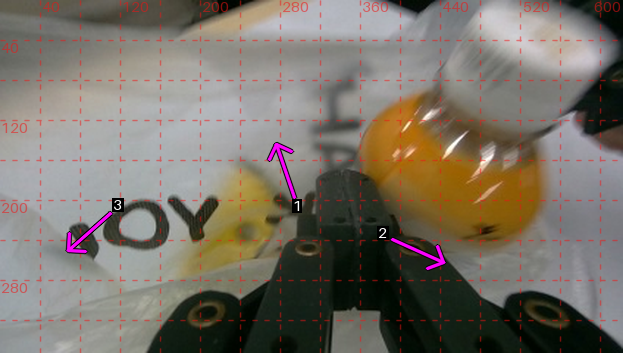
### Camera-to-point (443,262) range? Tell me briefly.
Around 0.066 m.

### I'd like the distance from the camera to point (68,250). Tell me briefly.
0.195 m from the camera.

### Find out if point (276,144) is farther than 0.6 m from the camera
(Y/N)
N

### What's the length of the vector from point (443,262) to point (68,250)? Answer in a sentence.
I get 0.221 m.

